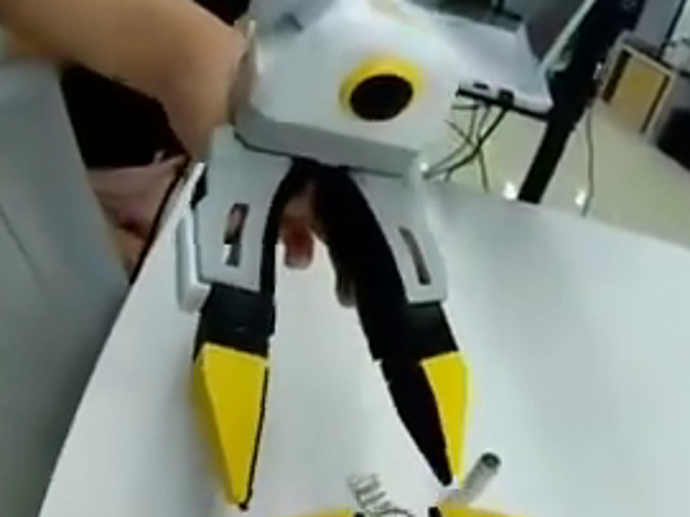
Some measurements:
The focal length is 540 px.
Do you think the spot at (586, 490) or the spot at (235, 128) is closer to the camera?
the spot at (235, 128)
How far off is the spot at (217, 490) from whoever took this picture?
around 25.6 cm
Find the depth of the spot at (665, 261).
around 62.2 cm
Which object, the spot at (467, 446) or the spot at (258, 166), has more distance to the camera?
the spot at (467, 446)
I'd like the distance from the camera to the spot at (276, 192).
around 19.7 cm
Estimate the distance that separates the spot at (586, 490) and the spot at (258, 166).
around 28.3 cm
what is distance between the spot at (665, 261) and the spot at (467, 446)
around 47.6 cm
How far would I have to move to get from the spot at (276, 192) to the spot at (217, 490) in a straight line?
around 16.0 cm
